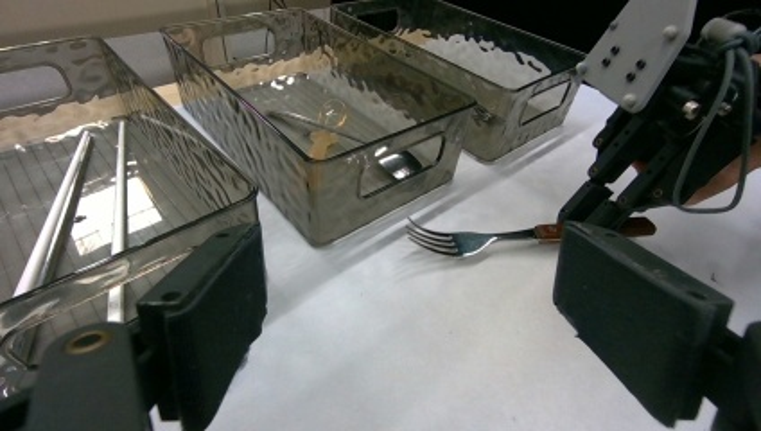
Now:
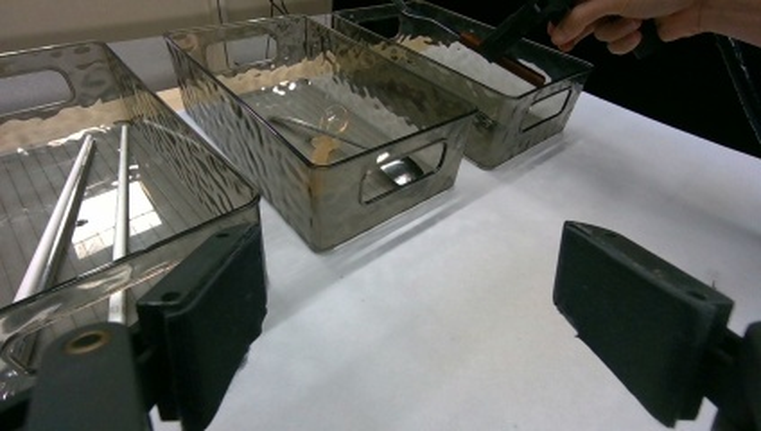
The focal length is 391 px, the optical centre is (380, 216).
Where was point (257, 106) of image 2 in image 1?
[255, 101]
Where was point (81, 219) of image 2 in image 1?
[79, 216]
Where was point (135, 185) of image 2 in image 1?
[133, 182]
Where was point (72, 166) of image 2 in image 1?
[70, 162]
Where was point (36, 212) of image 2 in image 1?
[34, 209]
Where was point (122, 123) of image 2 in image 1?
[120, 118]
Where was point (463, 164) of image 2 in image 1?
[462, 157]
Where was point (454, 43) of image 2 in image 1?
[454, 36]
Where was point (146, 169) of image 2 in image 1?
[144, 165]
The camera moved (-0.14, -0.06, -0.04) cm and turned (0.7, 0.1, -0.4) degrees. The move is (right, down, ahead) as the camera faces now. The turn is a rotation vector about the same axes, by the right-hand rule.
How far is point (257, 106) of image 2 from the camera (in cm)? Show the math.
Same point in image 1: (255, 101)
Lens distortion: small
With the camera's turn undone = (255, 101) rotated by (-0.7, -0.1, 0.4) degrees = (255, 105)
Shift in x = 255 - 257 = -2 px, too small to triangulate
Depth: about 42.5 cm
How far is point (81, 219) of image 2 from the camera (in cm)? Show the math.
Same point in image 1: (79, 216)
Lens distortion: small
With the camera's turn undone = (79, 216) rotated by (-0.7, -0.1, 0.4) degrees = (78, 219)
Shift in x = 78 - 81 = -3 px, too small to triangulate
Depth: about 27.7 cm
